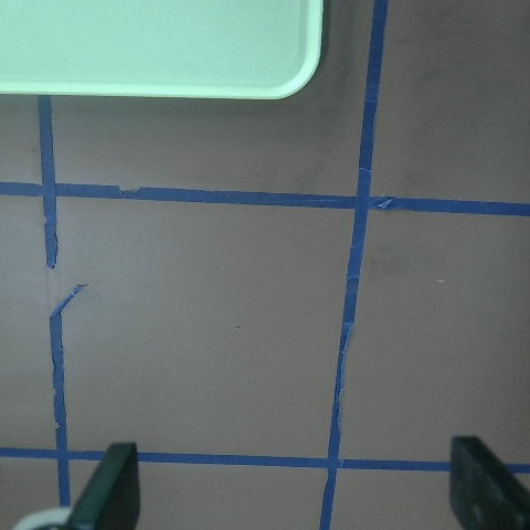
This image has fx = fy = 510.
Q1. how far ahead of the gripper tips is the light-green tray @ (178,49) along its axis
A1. Approx. 23.1 cm

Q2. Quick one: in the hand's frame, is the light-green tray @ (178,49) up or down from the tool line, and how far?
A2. Up by 19.2 cm

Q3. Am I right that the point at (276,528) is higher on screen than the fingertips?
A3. No

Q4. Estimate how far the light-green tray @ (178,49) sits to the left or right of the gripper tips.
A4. Left by 6.8 cm

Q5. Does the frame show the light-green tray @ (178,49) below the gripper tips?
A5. No

